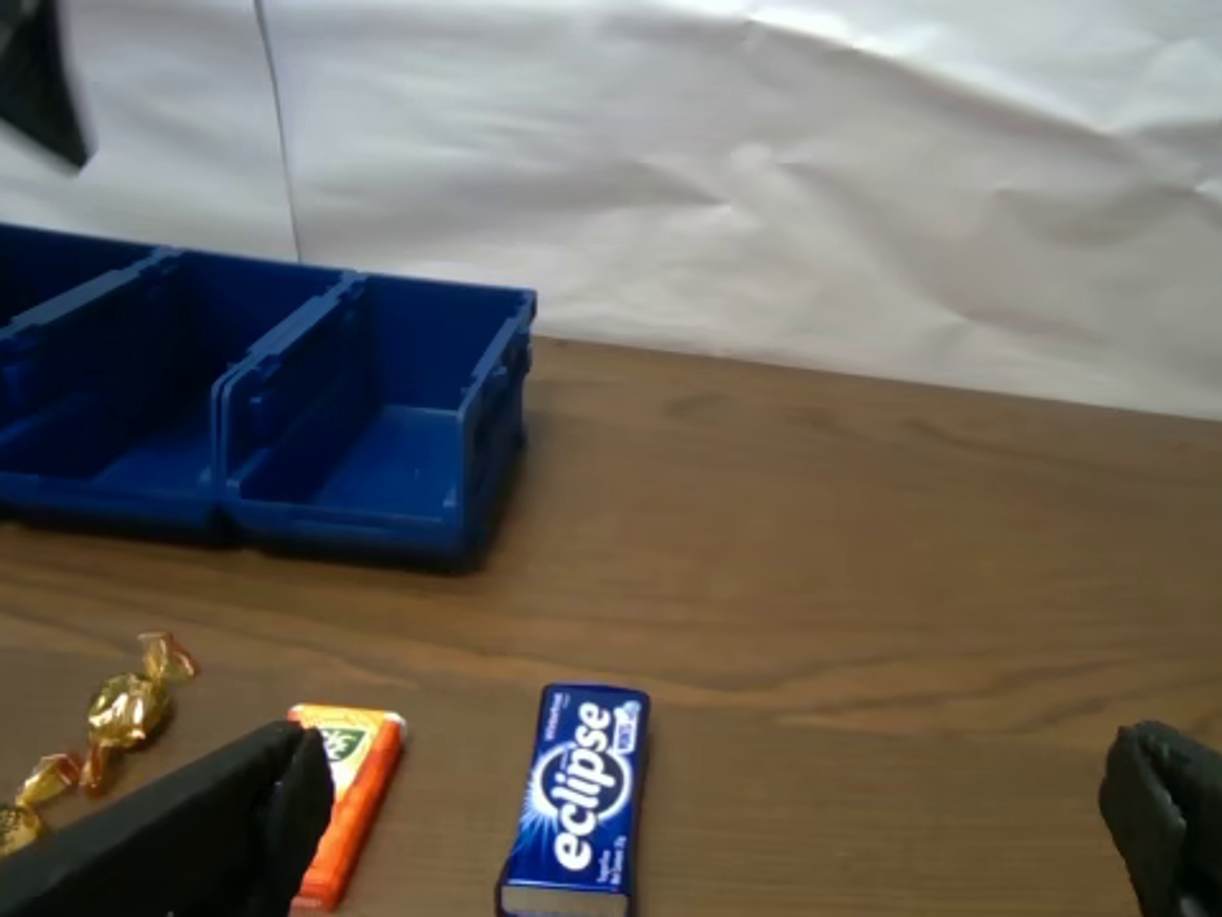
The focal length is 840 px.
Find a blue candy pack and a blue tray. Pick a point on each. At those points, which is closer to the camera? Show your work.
Blue candy pack: pixel (568, 869), depth ≈ 23.3 cm
Blue tray: pixel (281, 357), depth ≈ 35.4 cm
Depths: 23.3 < 35.4
Closer to the camera: blue candy pack
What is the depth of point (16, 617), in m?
0.318
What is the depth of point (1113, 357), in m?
0.601
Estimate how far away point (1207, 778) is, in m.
0.077
